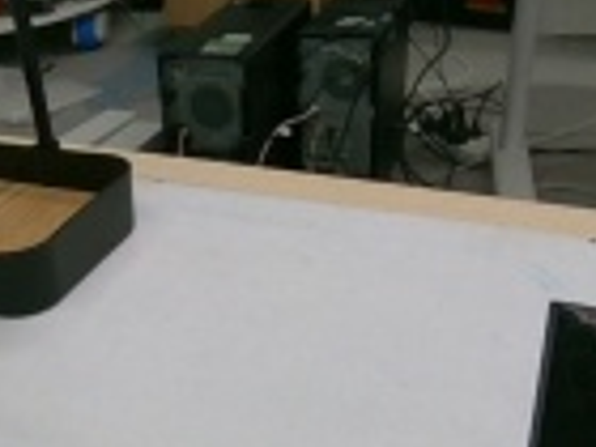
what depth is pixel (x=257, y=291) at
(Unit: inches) 14.8 inches, roughly.
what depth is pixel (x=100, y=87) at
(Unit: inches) 105.0 inches, roughly.
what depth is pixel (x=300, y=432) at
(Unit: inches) 11.7 inches, roughly.
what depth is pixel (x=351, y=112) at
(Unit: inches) 70.5 inches, roughly.
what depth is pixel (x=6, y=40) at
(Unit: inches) 116.4 inches, roughly.
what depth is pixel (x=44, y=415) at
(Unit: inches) 11.9 inches, roughly.
